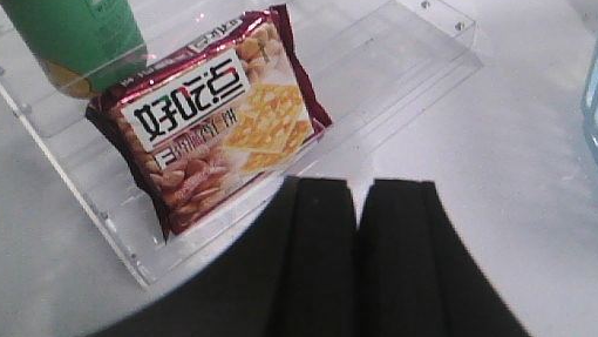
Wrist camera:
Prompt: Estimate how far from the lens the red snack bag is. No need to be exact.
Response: The red snack bag sits about 389 millimeters away.

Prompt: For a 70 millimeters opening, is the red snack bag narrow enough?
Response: No.

